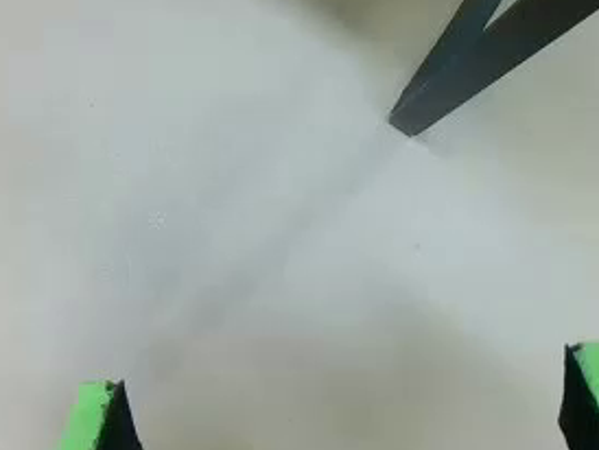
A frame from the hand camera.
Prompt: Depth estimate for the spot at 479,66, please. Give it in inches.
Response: ~7.3 inches

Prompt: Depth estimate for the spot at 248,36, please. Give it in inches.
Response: ~10.1 inches

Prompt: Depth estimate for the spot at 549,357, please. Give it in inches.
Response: ~10.3 inches

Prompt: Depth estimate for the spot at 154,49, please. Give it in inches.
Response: ~10.0 inches

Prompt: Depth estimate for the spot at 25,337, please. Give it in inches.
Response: ~9.6 inches

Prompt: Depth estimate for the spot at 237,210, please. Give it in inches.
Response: ~10.0 inches

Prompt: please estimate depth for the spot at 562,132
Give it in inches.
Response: ~10.5 inches

